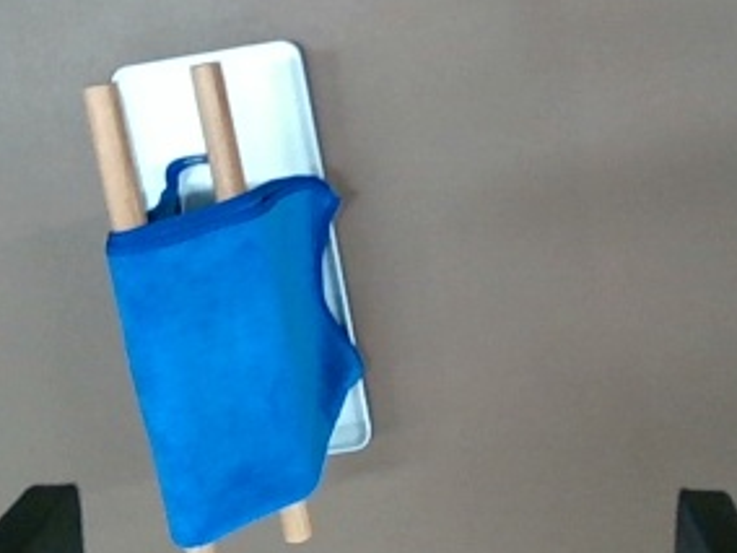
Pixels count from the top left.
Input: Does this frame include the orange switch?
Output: no
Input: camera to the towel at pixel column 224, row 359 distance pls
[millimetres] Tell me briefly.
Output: It's about 478mm away.
